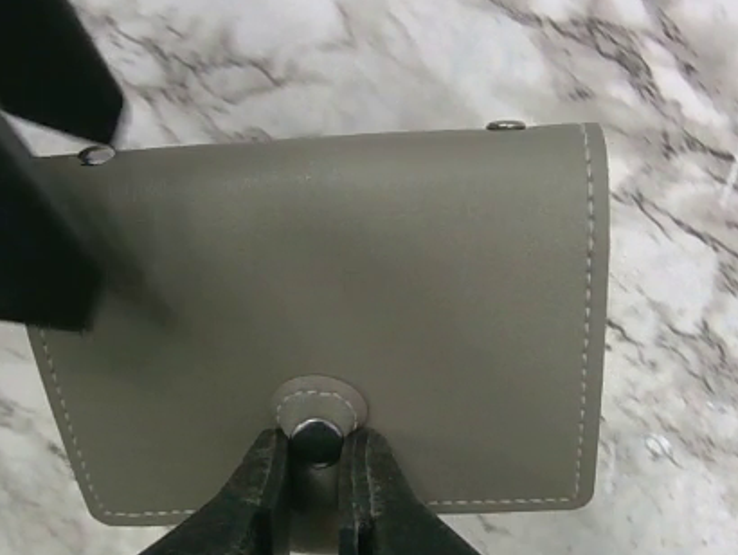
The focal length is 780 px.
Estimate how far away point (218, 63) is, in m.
0.288
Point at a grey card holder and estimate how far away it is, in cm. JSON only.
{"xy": [382, 263], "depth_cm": 13.4}
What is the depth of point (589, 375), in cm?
14.1
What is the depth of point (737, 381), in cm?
25.3
